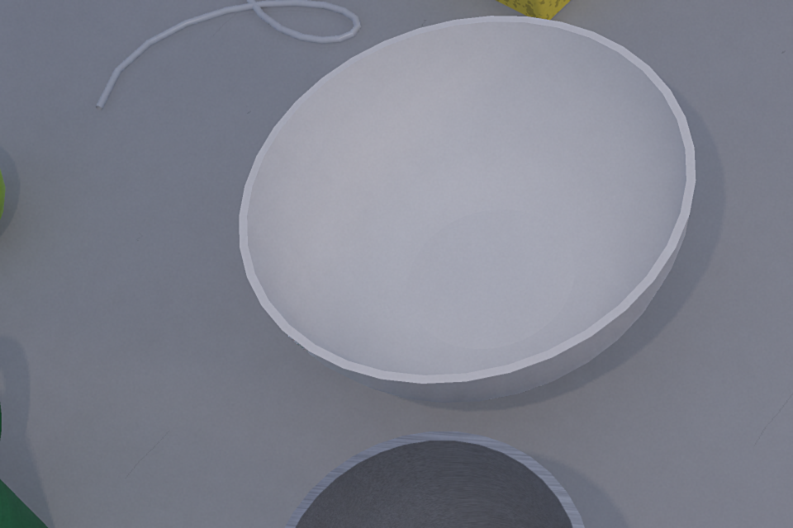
Please tell me the depth of the bowl at column 469, row 207 as seen from the camera.
From the viewpoint of this photo, the bowl at column 469, row 207 is 0.553 metres away.
what is distance of the spot at pixel column 96, row 480 to the camera
The image puts the spot at pixel column 96, row 480 at a depth of 0.526 metres.
How far apart, point to point, are the bowl at column 469, row 207 and the spot at pixel column 571, row 153?
The real-world distance between the bowl at column 469, row 207 and the spot at pixel column 571, row 153 is approximately 0.045 metres.
Is the spot at pixel column 634, row 100 less than 0.3 metres away from where the picture was taken?
Nope.
how far is the spot at pixel column 96, row 480 from the spot at pixel column 427, row 364 in real life
The Euclidean distance from the spot at pixel column 427, row 364 to the spot at pixel column 96, row 480 measures 0.130 metres.
